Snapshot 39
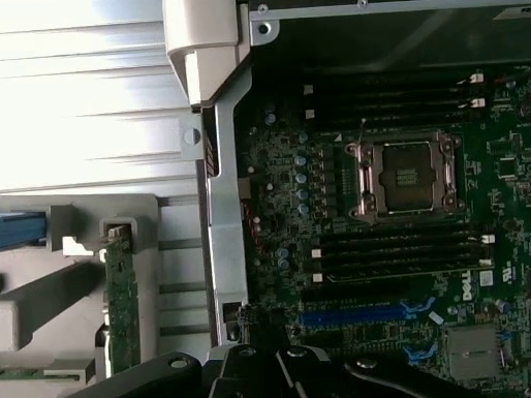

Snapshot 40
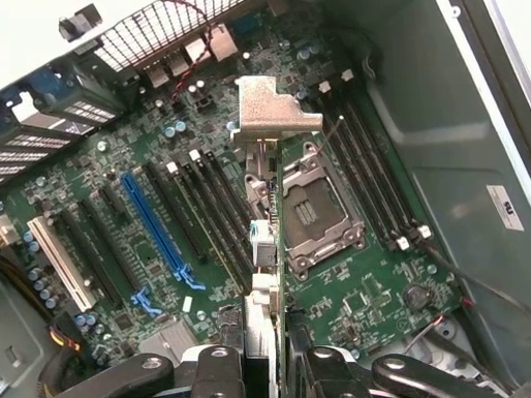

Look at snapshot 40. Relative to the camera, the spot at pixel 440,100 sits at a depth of 0.258 meters.
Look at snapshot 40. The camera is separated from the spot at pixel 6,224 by 0.314 meters.
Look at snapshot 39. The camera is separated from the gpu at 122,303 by 0.303 meters.
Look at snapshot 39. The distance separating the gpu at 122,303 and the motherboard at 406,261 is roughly 0.240 meters.
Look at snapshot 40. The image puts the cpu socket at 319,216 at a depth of 0.346 meters.
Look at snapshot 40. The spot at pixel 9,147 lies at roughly 0.239 meters from the camera.
